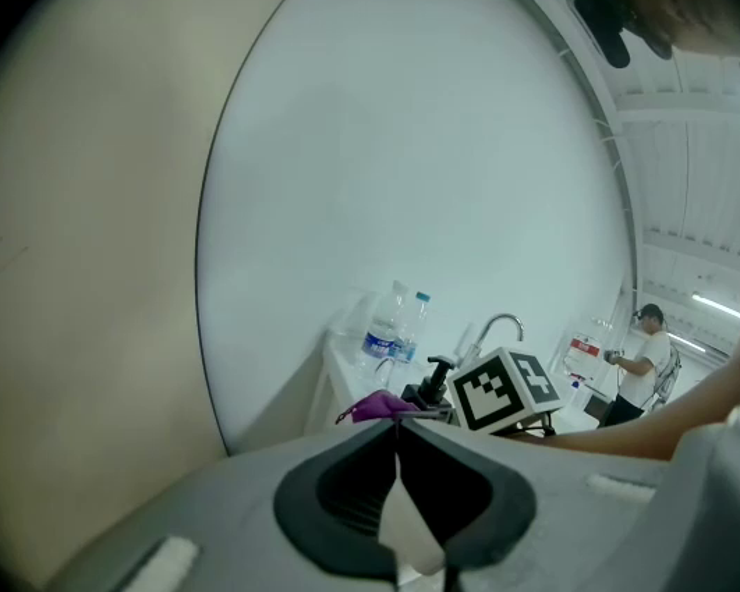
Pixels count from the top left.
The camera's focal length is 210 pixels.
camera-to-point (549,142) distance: 26.6 inches
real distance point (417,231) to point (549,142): 35.9 inches
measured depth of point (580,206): 34.4 inches
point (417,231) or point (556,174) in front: Point (417,231)
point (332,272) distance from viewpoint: 20.2 inches
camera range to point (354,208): 19.5 inches
